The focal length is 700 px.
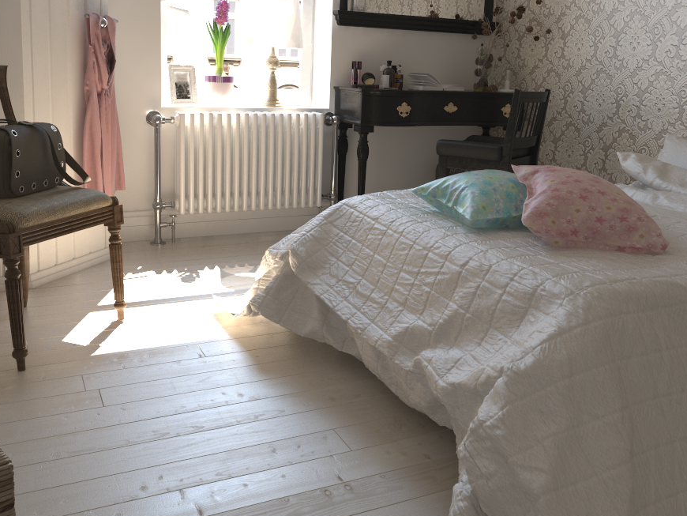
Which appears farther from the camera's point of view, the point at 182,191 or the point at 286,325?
the point at 182,191

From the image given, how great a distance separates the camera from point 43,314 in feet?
8.43

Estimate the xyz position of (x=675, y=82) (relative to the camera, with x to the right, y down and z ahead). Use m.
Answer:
(1.53, -0.81, 3.15)

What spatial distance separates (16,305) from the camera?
2064mm

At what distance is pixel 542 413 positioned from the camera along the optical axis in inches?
49.6

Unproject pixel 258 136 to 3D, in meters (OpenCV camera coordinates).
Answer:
(-0.45, -0.65, 3.67)

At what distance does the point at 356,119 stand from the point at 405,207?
5.39ft

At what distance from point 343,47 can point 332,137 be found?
51 cm

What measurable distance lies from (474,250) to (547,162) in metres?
2.47

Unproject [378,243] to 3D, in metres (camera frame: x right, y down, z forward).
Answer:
(0.10, -0.04, 2.05)

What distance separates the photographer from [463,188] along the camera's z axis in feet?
6.45

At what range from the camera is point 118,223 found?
2462mm

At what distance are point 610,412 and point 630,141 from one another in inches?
98.4

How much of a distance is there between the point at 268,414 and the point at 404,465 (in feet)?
1.35

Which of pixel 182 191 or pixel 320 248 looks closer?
pixel 320 248

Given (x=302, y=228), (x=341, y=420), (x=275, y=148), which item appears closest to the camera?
(x=341, y=420)

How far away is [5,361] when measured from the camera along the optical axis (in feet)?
7.16

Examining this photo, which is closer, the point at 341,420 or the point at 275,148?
the point at 341,420

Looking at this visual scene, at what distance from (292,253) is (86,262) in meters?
1.34

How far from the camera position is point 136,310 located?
265cm

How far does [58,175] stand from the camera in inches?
93.1

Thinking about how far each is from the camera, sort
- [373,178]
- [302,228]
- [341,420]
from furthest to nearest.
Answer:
[373,178], [302,228], [341,420]

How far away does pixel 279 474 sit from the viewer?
1.66 m
